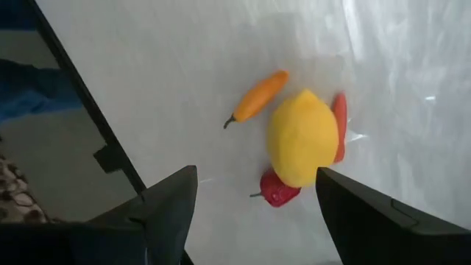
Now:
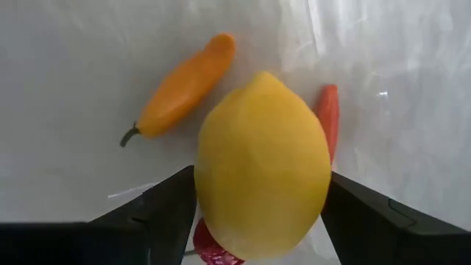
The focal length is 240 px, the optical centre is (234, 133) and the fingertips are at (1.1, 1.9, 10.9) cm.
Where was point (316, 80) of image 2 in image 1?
[333, 90]
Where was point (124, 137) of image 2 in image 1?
[225, 123]
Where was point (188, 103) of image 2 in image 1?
[262, 105]
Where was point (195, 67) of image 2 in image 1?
[266, 86]
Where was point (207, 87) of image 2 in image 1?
[272, 96]
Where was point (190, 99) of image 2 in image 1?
[263, 102]
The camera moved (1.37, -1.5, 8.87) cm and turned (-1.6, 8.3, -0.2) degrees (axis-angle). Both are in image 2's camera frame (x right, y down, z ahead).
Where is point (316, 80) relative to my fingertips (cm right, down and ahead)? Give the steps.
Same point in image 1: (333, 90)
Lens distortion: small
Without the rotation = (333, 90) rotated by (1.6, -8.3, 0.2) degrees = (295, 86)
Disparity in x = 295 - 316 = -21 px
Pixels from centre = 295 - 234 = 61 px
Depth = (focal length × move right - pixels from centre × move ahead) / disparity = (240 × 1.37 - 61 × 8.87) / (-21) = (328.8 - 541.07) / (-21) = -212.27 / (-21) = 10.1 cm
Right of the camera = (x - centre x) × depth / focal length = (316 - 234) × 10.1 / 240 = 3.5 cm
Down from the camera = (y - centre y) × depth / focal length = (80 - 133) × 10.1 / 240 = -2.2 cm
Offset = (right, down, depth) - fingertips = (3.5, -2.2, 10.1) - (1.1, 1.9, 10.9) = (2.4, -4.1, -0.8) cm
If I closed now, would that point be between the fingertips? no
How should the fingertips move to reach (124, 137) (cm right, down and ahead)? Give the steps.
Same point in image 1: (225, 123)
Lens distortion: small
Without the rotation = (225, 123) rotated by (1.6, -8.3, 0.2) degrees = (190, 116)
Disparity in x = 190 - 124 = 66 px
Pixels from centre = 190 - 234 = -44 px
Depth = (focal length × move right - pixels from centre × move ahead) / disparity = (240 × 1.37 - (-44) × 8.87) / 66 = (328.8 - (-390.28)) / 66 = 719.08 / 66 = 10.9 cm
Right of the camera = (x - centre x) × depth / focal length = (124 - 234) × 10.9 / 240 = -5.0 cm
Down from the camera = (y - centre y) × depth / focal length = (137 - 133) × 10.9 / 240 = 0.2 cm
Offset = (right, down, depth) - fingertips = (-5.0, 0.2, 10.9) - (1.1, 1.9, 10.9) = (-6.1, -1.7, 0.0) cm
If I closed now, would that point be between the fingertips? no
